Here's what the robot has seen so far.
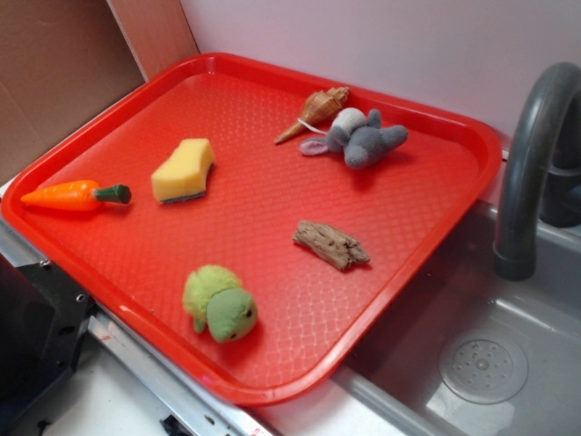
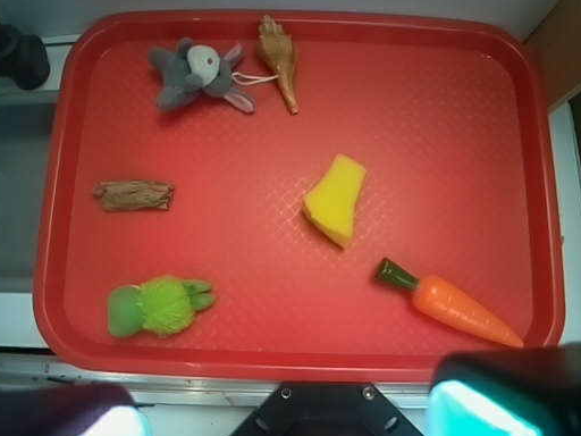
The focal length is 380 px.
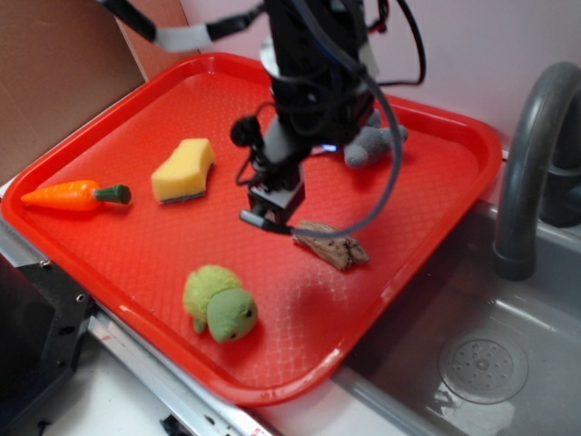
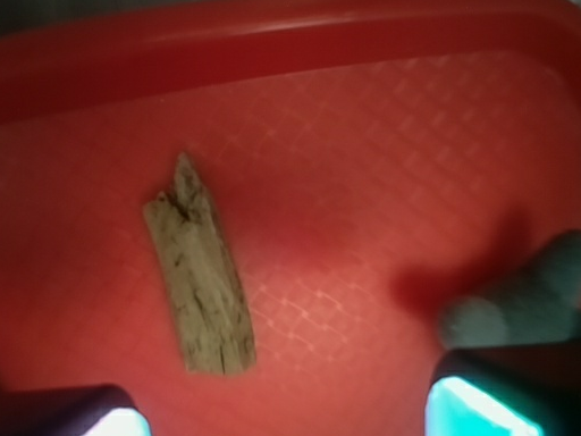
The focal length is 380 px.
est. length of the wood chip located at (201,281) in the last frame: 59 millimeters
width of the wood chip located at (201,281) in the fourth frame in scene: 20 millimeters
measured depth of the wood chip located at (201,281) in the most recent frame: 102 millimeters
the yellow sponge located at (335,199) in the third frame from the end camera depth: 272 millimeters
